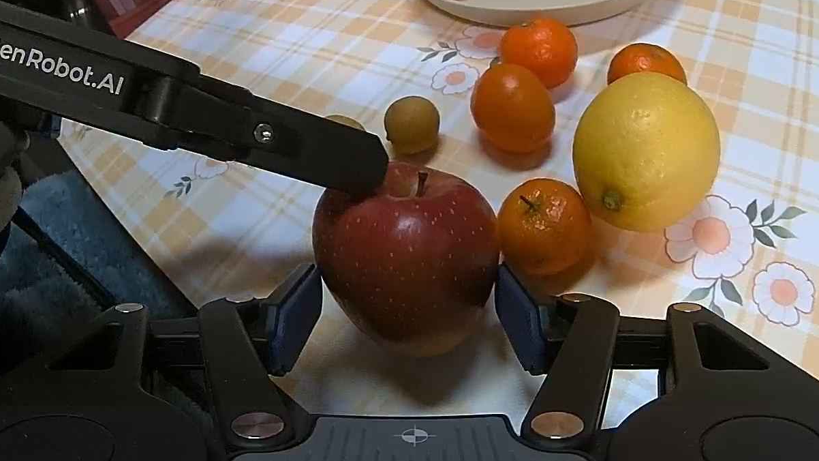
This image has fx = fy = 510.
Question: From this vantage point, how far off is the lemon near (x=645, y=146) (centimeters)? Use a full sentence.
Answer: The distance between the lens and the lemon near (x=645, y=146) is 15.2 cm.

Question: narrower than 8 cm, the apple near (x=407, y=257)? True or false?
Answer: True.

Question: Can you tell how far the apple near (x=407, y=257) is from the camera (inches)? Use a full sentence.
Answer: Measured from the camera, the apple near (x=407, y=257) is 4.8 in away.

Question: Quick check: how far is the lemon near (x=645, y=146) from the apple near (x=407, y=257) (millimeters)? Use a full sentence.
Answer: A string stretched from the lemon near (x=645, y=146) to the apple near (x=407, y=257) would measure 88 mm.

